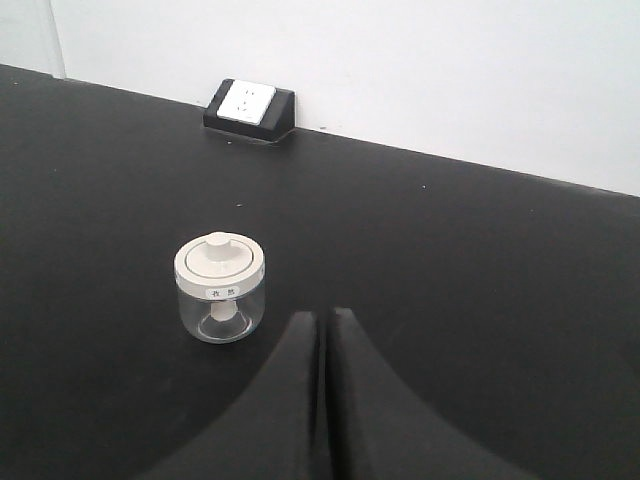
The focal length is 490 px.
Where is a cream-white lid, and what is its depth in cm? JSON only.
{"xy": [218, 265], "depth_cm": 43.5}
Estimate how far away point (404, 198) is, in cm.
72.8
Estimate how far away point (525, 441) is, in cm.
39.9
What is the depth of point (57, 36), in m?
1.058
